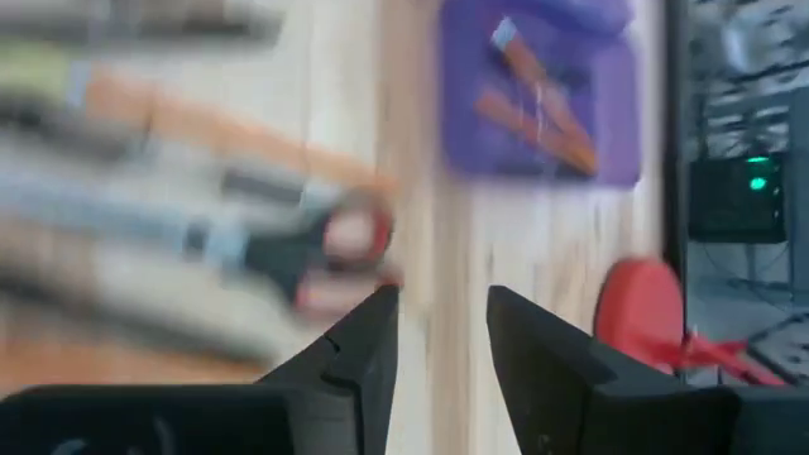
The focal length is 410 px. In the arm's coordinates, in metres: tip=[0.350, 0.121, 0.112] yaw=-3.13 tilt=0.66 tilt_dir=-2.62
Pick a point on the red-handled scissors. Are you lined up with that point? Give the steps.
Red-handled scissors: pixel (316, 247)
Spot straight below the gripper: (289, 254)
Error right in the picture ≈ 0.015 m
Error up in the picture ≈ 0.003 m
Picture right, in the arm's axes = (cos(yaw), sin(yaw)) = (cos(-3.13), sin(-3.13)) = (-1.000, -0.012)
Picture up, in the arm's axes = (-sin(yaw), cos(yaw)) = (0.012, -1.000)
Move = error right * picture right + error up * picture up = 0.015 * (-1.000, -0.012) + 0.003 * (0.012, -1.000) = (-0.015, -0.003) m
New position = tip + move = (0.350, 0.121) + (-0.015, -0.003) = (0.335, 0.118) m
Length of the move = sqrt((-0.015)^2 + (-0.003)^2) = 0.015 m
Lined up (within 0.02 m)? 0.015 < 0.02, so yes
